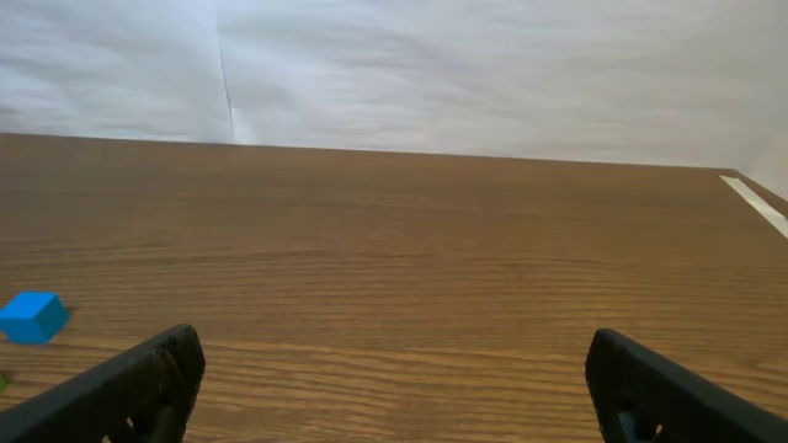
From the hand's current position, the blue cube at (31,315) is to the left.
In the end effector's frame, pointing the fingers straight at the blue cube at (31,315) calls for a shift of 10.4in to the left and 4.7in down.
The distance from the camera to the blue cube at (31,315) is 11.4in.
